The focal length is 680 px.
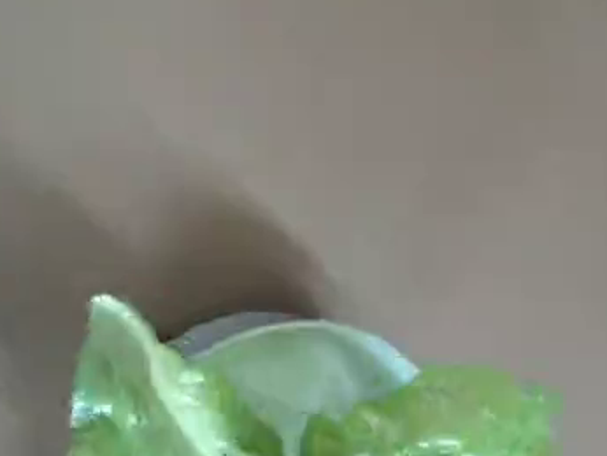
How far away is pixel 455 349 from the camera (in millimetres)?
275

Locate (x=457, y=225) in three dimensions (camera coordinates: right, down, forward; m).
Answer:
(0.059, -0.001, 0.263)

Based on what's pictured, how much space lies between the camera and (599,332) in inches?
11.97

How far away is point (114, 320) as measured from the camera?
158 millimetres

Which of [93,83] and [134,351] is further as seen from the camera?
[93,83]

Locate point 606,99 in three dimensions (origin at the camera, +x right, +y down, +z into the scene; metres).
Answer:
(0.123, -0.052, 0.278)

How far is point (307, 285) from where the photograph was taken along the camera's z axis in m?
0.244

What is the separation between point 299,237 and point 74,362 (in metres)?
0.085

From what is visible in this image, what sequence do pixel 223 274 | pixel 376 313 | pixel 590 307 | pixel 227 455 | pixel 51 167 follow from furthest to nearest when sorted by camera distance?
pixel 590 307, pixel 376 313, pixel 223 274, pixel 51 167, pixel 227 455

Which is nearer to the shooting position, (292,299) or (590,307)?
(292,299)

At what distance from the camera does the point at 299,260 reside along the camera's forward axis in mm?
241

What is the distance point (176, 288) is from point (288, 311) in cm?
4.2

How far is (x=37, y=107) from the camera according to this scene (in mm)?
201

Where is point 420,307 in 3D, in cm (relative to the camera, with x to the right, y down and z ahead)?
(4.6, 3.1, 26.4)

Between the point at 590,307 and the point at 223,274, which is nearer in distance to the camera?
the point at 223,274

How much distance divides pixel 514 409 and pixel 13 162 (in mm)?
154

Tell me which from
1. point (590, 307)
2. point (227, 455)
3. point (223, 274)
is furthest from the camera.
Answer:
point (590, 307)

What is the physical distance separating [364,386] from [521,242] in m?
0.111

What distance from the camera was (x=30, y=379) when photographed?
0.703ft

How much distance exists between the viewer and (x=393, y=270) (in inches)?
10.09

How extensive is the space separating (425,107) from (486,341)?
0.333 ft

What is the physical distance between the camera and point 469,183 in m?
0.261

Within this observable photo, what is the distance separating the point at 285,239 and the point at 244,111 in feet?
0.149
